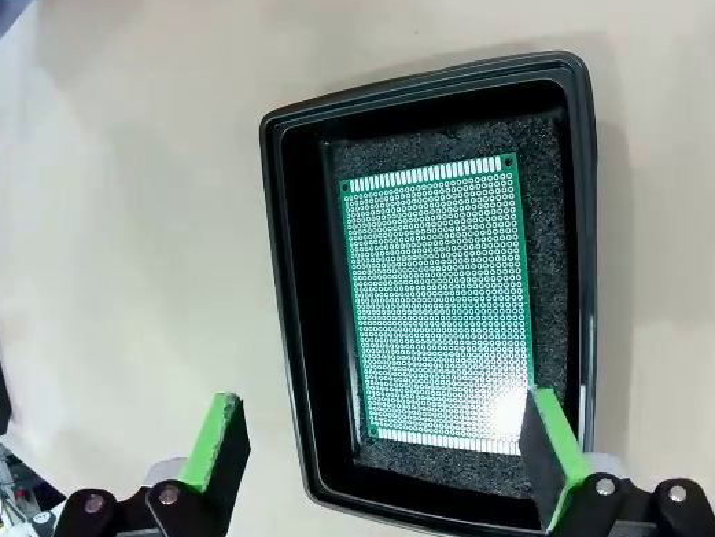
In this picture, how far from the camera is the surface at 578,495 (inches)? It's about 3.4 in away.
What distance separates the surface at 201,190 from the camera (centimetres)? Somewhere near 28.3 cm.
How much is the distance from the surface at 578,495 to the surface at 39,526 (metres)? Just about 0.973 m.
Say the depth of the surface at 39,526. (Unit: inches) That's 27.0 in.
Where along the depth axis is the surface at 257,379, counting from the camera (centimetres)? The camera is 28.2 cm from the surface at 257,379.
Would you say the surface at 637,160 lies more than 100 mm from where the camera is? yes
